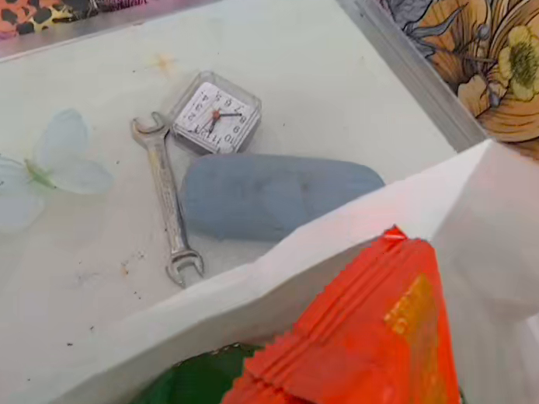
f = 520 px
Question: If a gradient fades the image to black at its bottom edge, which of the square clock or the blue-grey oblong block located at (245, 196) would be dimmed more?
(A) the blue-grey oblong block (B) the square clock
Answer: A

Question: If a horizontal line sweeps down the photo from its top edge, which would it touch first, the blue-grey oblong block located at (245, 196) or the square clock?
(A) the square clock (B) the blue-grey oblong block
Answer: A

